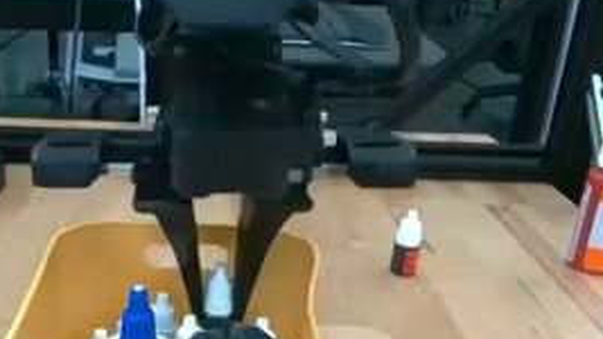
i need the depth for the spot at pixel (x=558, y=55)
Use centimeters.
=> 80.8 cm
Tell me the distance from the viewpoint to the spot at pixel (x=269, y=55). Use centimeters.
=> 31.6 cm
Tell me the distance between the spot at pixel (x=278, y=100) and the spot at pixel (x=484, y=227). Use centimeters.
=> 42.5 cm
